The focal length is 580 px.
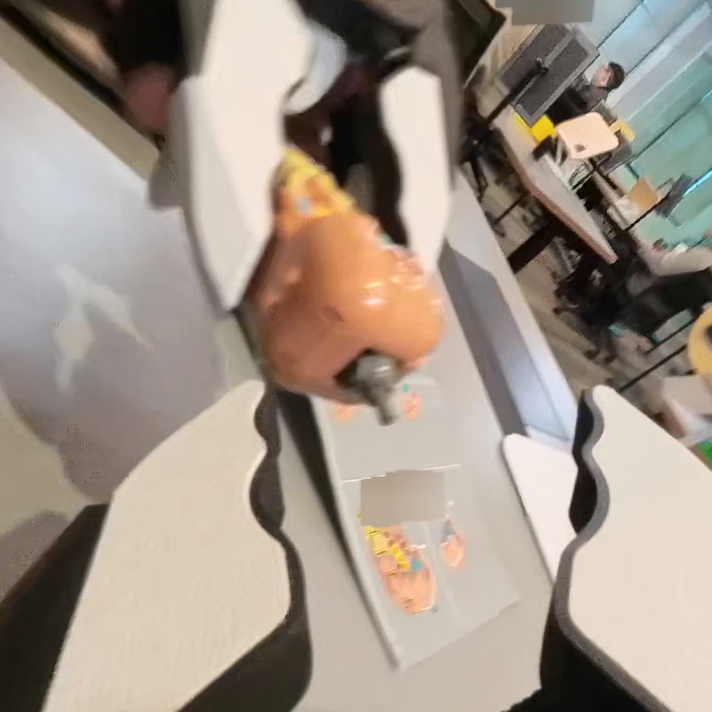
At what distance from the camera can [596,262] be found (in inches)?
161.20

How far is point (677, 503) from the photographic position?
3.29 inches

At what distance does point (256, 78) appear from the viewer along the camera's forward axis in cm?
16.9

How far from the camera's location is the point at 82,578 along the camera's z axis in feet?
0.260

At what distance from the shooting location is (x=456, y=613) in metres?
0.305

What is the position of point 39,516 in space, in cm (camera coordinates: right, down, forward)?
(-10.7, 5.8, 21.4)

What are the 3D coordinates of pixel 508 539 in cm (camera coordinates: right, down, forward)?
(11.1, 13.1, 38.5)

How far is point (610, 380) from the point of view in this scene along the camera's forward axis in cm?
409.3

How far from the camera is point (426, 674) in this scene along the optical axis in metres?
0.266

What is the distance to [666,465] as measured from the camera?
0.093m

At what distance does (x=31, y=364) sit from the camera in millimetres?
252
